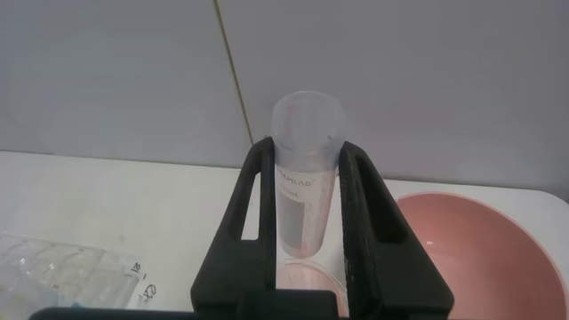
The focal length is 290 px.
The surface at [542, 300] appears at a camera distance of 22.2cm.
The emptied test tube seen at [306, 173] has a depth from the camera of 12.4cm.
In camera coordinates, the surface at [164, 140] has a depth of 42.5cm.
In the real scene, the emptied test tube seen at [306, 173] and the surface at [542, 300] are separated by 23.9cm, point to point.
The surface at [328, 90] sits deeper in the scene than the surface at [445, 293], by 24.4cm.
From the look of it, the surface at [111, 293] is 31.9cm from the camera.
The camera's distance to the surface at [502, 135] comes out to 30.7cm.
